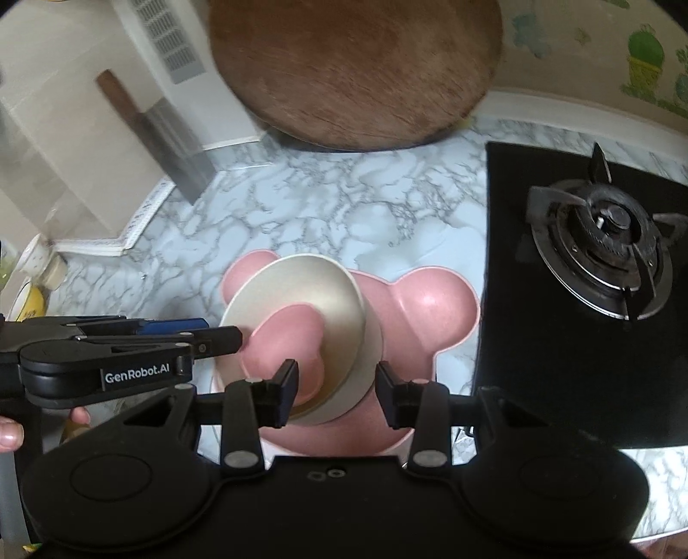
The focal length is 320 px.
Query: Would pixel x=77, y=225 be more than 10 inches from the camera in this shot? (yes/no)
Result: yes
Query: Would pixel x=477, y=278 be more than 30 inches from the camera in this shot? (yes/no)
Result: no
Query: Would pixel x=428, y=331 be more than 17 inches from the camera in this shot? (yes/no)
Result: no
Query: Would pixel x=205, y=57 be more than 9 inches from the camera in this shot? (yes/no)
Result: yes
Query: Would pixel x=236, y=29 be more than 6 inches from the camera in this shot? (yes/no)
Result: yes
